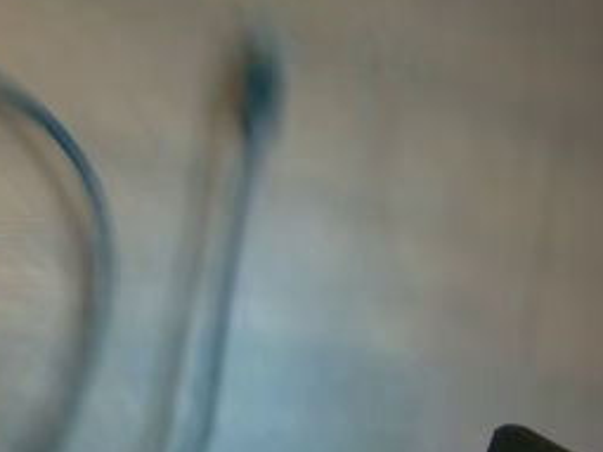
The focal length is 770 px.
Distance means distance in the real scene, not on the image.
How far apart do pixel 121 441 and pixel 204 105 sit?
0.118 metres

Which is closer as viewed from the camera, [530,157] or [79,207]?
[79,207]

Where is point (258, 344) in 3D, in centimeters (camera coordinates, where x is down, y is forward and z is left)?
(4.3, 28.4, 1.6)

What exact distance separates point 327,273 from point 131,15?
12.3 cm

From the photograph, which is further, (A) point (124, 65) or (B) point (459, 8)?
(B) point (459, 8)

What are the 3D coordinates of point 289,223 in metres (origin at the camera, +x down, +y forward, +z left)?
(-0.001, 0.293, 0.006)

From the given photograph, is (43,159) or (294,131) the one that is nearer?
(43,159)

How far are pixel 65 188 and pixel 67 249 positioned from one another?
2.0cm

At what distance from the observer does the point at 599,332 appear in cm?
41.2

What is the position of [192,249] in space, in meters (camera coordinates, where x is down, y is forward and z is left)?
(0.008, 0.266, 0.038)

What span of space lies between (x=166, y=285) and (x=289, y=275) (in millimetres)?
53

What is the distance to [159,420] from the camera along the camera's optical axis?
0.258 m

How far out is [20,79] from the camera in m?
0.226

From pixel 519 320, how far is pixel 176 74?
0.658ft

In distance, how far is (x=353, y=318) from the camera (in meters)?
0.313

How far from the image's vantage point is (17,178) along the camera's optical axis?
225 mm

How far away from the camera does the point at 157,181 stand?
0.257 m

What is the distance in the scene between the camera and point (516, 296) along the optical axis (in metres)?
0.374

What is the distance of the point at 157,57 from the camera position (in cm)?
25.7

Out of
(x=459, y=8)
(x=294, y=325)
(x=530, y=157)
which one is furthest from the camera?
(x=530, y=157)

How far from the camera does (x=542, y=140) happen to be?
0.387 meters

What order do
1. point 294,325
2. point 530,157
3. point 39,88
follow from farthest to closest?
point 530,157 → point 294,325 → point 39,88

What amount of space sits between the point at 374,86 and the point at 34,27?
0.475 ft
